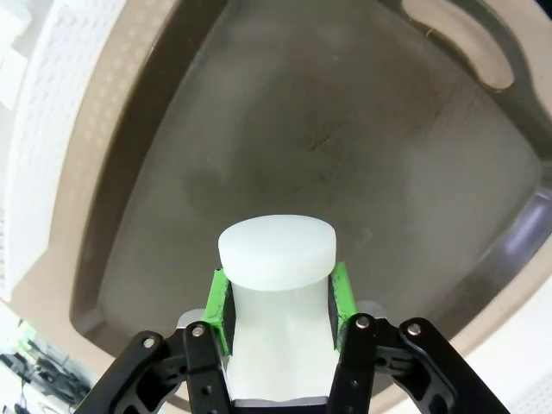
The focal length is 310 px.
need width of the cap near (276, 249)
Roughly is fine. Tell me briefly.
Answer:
The estimated width of the cap near (276, 249) is 0.05 meters.
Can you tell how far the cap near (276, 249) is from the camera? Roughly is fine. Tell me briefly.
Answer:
The cap near (276, 249) sits 0.12 meters from the camera.
